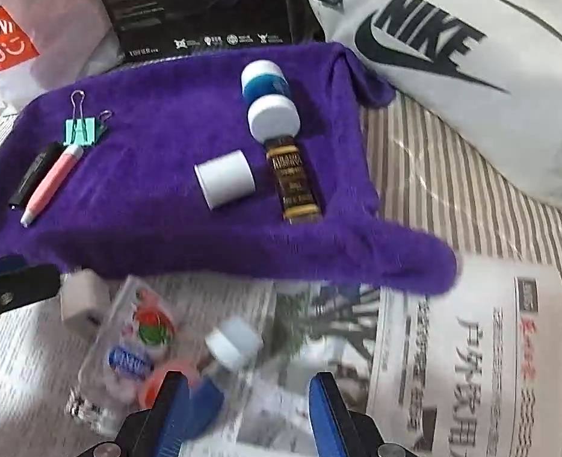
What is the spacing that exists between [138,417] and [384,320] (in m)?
0.140

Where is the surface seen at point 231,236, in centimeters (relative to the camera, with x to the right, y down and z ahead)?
(-2.5, 0.4, 18.5)

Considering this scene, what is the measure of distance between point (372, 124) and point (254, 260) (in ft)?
0.532

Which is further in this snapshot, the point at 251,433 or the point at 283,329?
the point at 283,329

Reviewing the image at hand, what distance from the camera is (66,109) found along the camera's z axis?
337 millimetres

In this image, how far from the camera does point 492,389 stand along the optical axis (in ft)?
0.506

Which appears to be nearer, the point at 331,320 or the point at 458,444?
the point at 458,444

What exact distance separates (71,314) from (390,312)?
0.177 metres

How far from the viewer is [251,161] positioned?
264 millimetres

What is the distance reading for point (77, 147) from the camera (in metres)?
0.295

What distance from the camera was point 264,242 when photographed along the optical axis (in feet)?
0.608

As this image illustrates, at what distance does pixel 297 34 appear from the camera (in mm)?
370

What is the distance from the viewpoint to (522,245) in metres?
0.208

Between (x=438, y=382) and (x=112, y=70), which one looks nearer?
(x=438, y=382)

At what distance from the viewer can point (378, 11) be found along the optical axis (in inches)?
10.15

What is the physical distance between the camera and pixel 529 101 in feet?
0.607

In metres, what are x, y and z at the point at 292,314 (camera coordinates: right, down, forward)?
(0.006, 0.046, 0.195)

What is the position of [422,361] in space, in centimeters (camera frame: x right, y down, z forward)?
(7.4, 6.5, 17.0)

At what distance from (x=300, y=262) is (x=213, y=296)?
0.179ft

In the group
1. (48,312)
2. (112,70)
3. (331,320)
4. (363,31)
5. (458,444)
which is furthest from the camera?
(112,70)

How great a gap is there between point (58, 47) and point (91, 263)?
30.4 cm

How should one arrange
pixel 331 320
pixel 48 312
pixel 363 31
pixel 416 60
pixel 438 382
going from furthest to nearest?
pixel 363 31 → pixel 416 60 → pixel 48 312 → pixel 331 320 → pixel 438 382

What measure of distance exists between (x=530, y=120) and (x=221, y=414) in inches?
9.97
